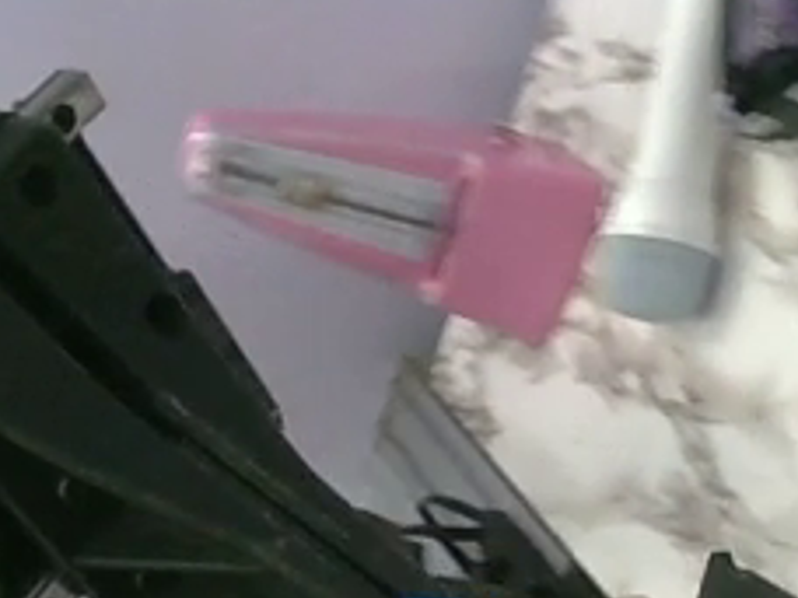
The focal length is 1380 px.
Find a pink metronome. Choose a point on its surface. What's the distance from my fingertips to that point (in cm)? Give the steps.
Where the fingertips would meet: pixel (303, 592), depth: about 14.9 cm
Pink metronome: pixel (463, 211), depth: about 68.6 cm
Forward = object depth - fingertip depth = 68.6 - 14.9 = 53.7 cm
Right of the fingertips: about 5.8 cm
Down from the fingertips: about -11.9 cm
Straight-line distance = sqrt(forward^2 + right^2 + down^2) = sqrt(53.7^2 + 5.8^2 + (-11.9)^2) = 55.3 cm
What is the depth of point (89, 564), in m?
0.274
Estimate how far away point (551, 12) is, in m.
0.792
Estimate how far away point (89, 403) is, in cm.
24.3
